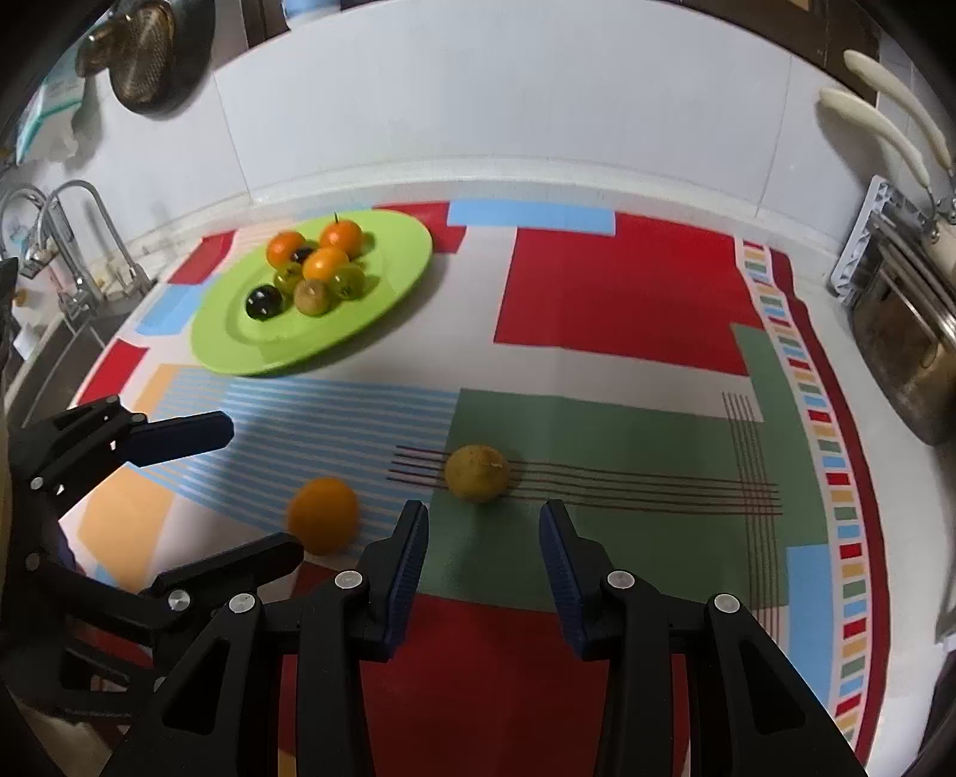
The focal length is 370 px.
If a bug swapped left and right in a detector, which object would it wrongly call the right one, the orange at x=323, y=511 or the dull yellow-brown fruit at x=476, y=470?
The orange

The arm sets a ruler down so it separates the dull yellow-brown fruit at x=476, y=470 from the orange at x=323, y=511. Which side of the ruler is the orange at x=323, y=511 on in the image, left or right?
Left

